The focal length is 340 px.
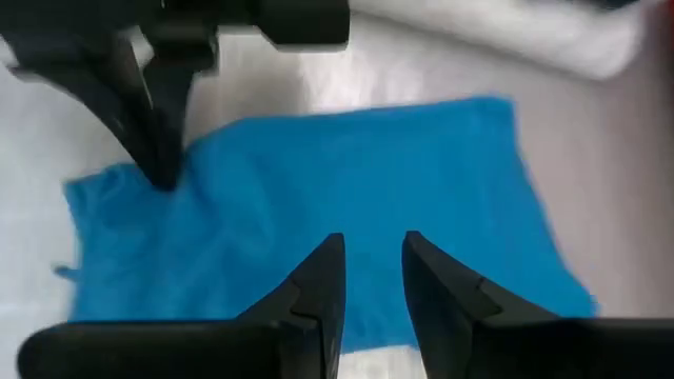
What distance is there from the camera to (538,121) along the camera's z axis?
256 mm

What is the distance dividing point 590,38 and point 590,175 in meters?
0.106

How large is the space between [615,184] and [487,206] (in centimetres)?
11.4

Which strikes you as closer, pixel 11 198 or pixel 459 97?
pixel 11 198

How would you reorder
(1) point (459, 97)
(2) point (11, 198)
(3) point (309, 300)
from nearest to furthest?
(3) point (309, 300)
(2) point (11, 198)
(1) point (459, 97)

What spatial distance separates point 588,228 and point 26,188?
0.355 metres

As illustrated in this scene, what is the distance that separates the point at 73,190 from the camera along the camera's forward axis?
0.185 metres

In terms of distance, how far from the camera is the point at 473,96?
0.249 m

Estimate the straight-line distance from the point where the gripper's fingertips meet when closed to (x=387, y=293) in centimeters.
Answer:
10.7

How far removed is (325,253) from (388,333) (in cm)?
13.7

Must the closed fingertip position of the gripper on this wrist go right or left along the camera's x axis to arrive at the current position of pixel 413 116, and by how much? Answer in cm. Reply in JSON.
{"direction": "right", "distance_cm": 4.2}

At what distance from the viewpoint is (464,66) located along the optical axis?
0.832 ft

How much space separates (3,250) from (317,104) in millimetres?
188

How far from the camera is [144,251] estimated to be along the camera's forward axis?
0.611 ft

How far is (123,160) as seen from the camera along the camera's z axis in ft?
0.638

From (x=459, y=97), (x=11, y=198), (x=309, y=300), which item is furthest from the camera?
(x=459, y=97)

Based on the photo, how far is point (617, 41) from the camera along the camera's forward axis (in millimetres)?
265

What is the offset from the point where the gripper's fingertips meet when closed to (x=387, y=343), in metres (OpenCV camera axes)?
(0.018, 0.071, 0.090)

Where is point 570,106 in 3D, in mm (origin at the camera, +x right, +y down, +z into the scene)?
(183, -66, 266)

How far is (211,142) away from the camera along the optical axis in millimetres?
206

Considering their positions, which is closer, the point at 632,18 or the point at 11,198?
the point at 11,198

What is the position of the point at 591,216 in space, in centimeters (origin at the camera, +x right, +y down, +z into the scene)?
(18.5, 1.8, 24.7)

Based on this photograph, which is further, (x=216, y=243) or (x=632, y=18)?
(x=632, y=18)

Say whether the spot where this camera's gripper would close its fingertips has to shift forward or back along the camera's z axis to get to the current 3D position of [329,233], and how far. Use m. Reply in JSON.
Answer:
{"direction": "forward", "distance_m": 0.098}

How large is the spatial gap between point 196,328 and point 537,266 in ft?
0.818

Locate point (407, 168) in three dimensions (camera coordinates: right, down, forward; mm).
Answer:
(46, -15, 226)

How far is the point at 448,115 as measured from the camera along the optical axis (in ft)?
0.792
